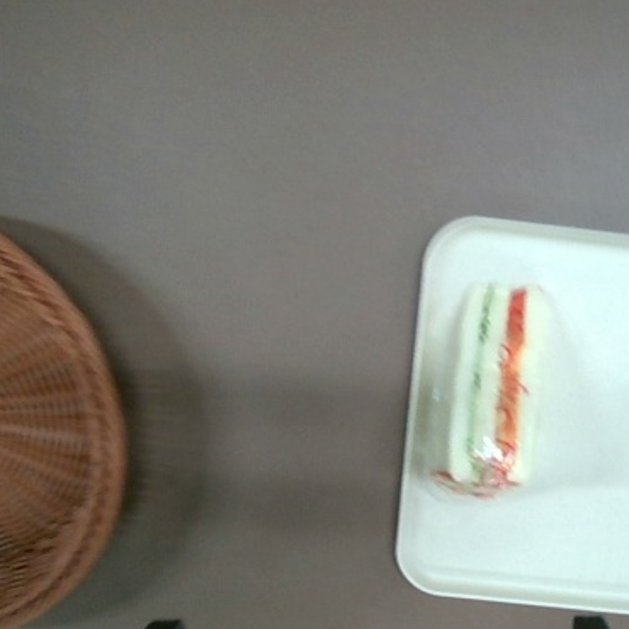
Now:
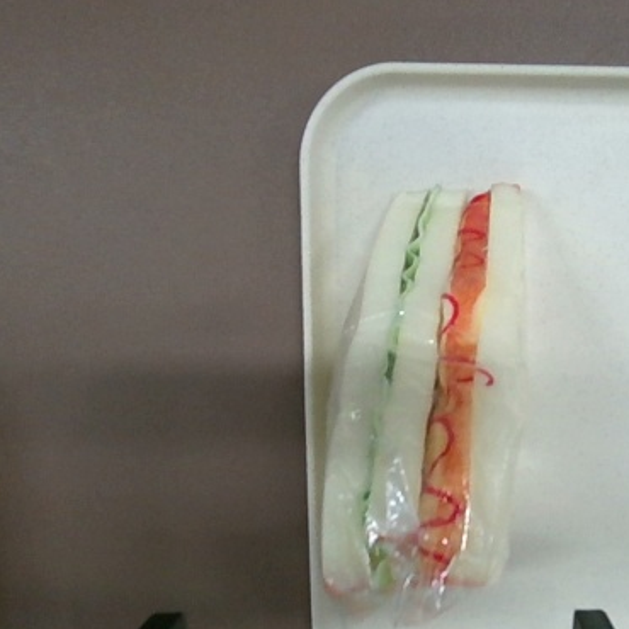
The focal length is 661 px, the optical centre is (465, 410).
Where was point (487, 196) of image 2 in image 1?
[524, 292]
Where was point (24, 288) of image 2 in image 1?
[250, 316]
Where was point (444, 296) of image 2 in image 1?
[502, 345]
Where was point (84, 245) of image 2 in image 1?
[289, 295]
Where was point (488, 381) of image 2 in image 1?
[525, 392]
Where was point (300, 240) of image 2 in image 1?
[415, 304]
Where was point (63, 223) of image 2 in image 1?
[279, 282]
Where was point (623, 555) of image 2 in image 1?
[581, 495]
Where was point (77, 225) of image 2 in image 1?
[287, 283]
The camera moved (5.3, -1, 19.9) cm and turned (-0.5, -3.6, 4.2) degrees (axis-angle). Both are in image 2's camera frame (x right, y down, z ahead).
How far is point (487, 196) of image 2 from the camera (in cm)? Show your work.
In image 1: (524, 292)
Lens distortion: small
Corrected for the turn = (524, 292) rotated by (0.5, 3.6, -4.2) degrees = (557, 280)
Parallax in y = 280 - 196 = 84 px
Pixels from centre = 280 - 410 = -130 px
Depth = (focal length * move down - pixels from centre * move ahead) / parallax = (661 * (-1) - (-130) * 19.9) / 84 = (-661 - (-2587)) / 84 = 1926 / 84 = 22.9 cm
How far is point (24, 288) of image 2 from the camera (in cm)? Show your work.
In image 1: (250, 316)
Lens distortion: small
Corrected for the turn = (250, 316) rotated by (0.5, 3.6, -4.2) degrees = (288, 326)
Parallax in x = 288 - 24 = 264 px
Pixels from centre = 288 - 465 = -177 px
Depth = (focal length * move right - pixels from centre * move ahead) / parallax = (661 * 5.3 - (-177) * 19.9) / 264 = (3503.3 - (-3522.3)) / 264 = 7025.6 / 264 = 26.6 cm
